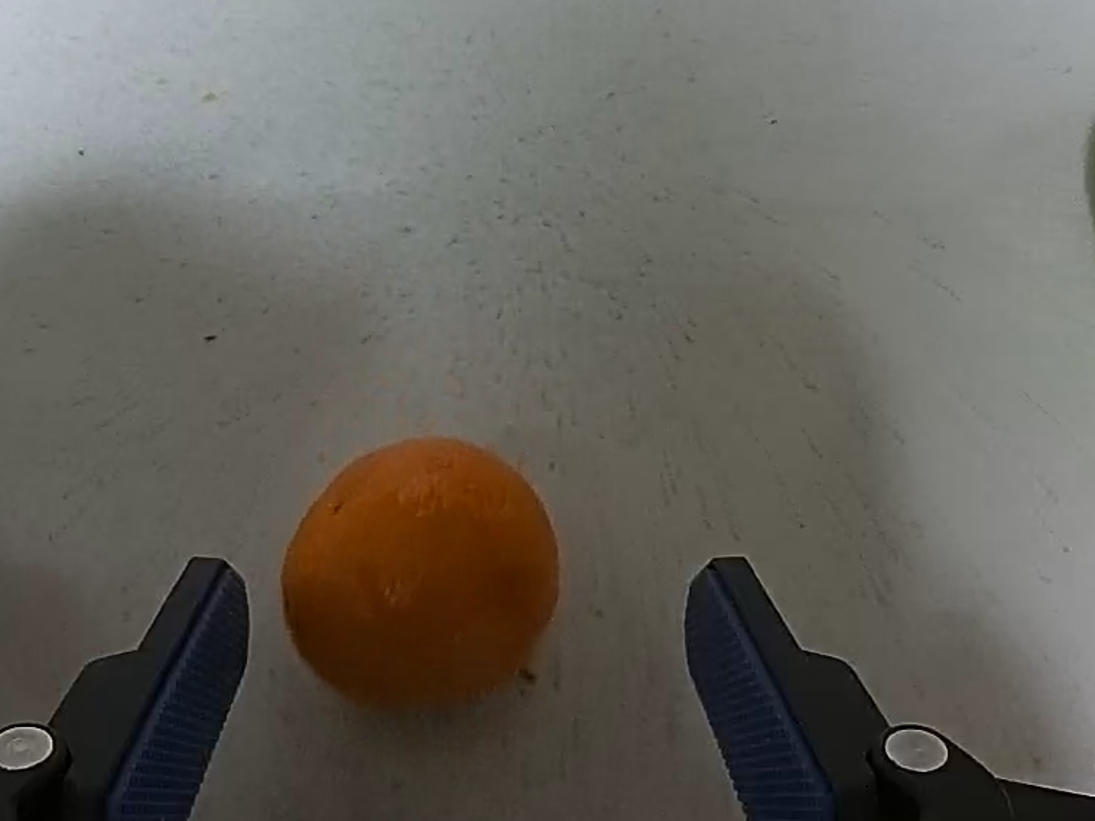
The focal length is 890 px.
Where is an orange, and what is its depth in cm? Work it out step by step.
Pixel: (425, 561)
Opposite edges: (282, 572), (556, 572)
Size in the image = 556 − 282 = 274 px
True size ≈ 3.8 cm
Depth = focal length × true size ÷ size in the image = 890 × 3.8 ÷ 274 = 12.3 cm
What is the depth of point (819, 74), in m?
0.229
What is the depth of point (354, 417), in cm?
16.9
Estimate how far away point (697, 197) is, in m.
0.201
